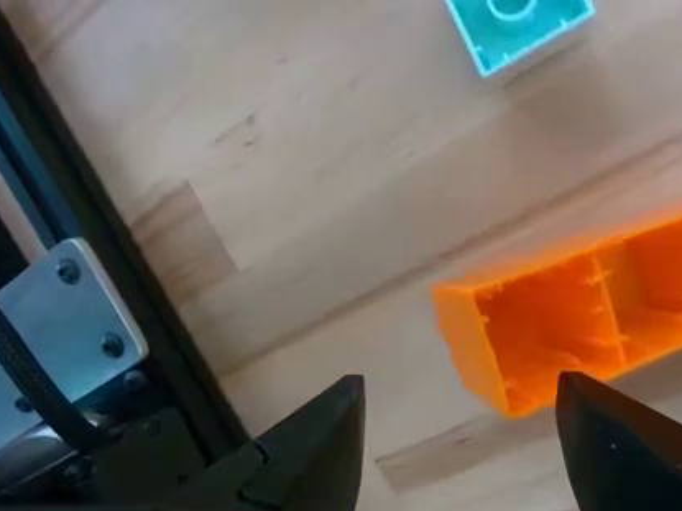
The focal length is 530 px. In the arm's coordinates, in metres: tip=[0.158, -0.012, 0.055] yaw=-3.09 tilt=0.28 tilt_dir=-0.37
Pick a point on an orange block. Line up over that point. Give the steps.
Orange block: pixel (594, 309)
Where the gripper would land: (479, 363)
Gap right in the image ~ 0.026 m
Gap up in the image ~ 0.013 m
Image right, in the arm's axes = (cos(yaw), sin(yaw)) = (cos(-3.09), sin(-3.09)) = (-0.999, -0.052)
Image up, in the arm's axes = (-sin(yaw), cos(yaw)) = (0.052, -0.999)
Move = gap right * image right + gap up * image up = 0.026 * (-0.999, -0.052) + 0.013 * (0.052, -0.999) = (-0.025, -0.014) m
Goal = tip + move = (0.158, -0.012) + (-0.025, -0.014) = (0.133, -0.026) m
Distance to move = sqrt((-0.025)**2 + (-0.014)**2) = 0.029 m
Lined up already (within 0.02 m)? 0.029 >= 0.02, so no
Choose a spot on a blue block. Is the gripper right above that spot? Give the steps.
Blue block: pixel (508, 27)
Where the gripper would land: (479, 363)
Gap right in the image ~ 0.001 m
Gap up in the image ~ 0.081 m
Image right, in the arm's axes = (cos(yaw), sin(yaw)) = (cos(-3.09), sin(-3.09)) = (-0.999, -0.052)
Image up, in the arm's axes = (-sin(yaw), cos(yaw)) = (0.052, -0.999)
Move = gap right * image right + gap up * image up = 0.001 * (-0.999, -0.052) + 0.081 * (0.052, -0.999) = (0.003, -0.081) m
Goal = tip + move = (0.158, -0.012) + (0.003, -0.081) = (0.161, -0.093) m
Distance to move = sqrt(0.003**2 + (-0.081)**2) = 0.081 m
Lined up (within 0.02 m)? 0.081 >= 0.02, so no
